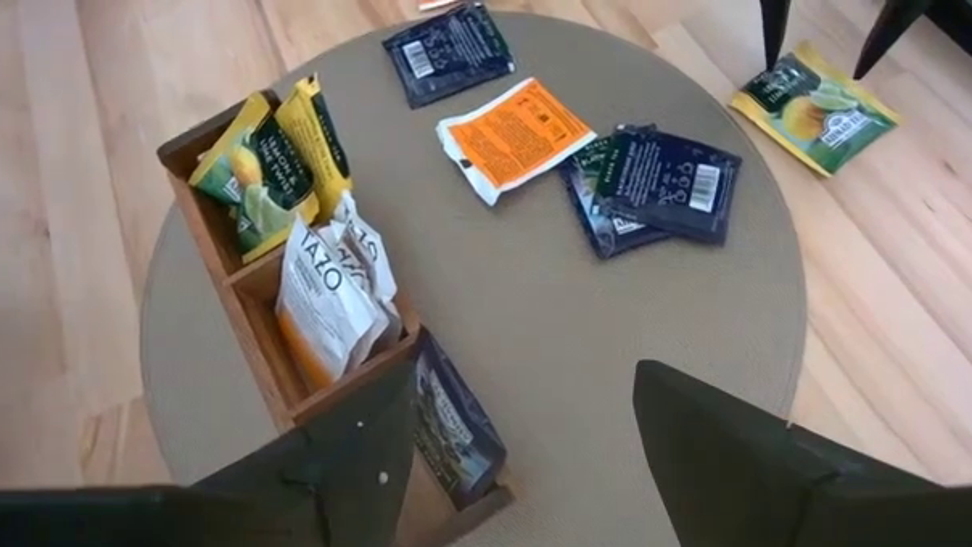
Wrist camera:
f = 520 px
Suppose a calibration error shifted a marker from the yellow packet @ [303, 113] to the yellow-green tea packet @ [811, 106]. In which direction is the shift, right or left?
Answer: right
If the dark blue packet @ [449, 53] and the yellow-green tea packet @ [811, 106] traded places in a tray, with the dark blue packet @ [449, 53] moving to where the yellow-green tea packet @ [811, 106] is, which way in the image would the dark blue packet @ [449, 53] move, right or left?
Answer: right
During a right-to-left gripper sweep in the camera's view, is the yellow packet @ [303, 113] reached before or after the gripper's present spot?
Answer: after
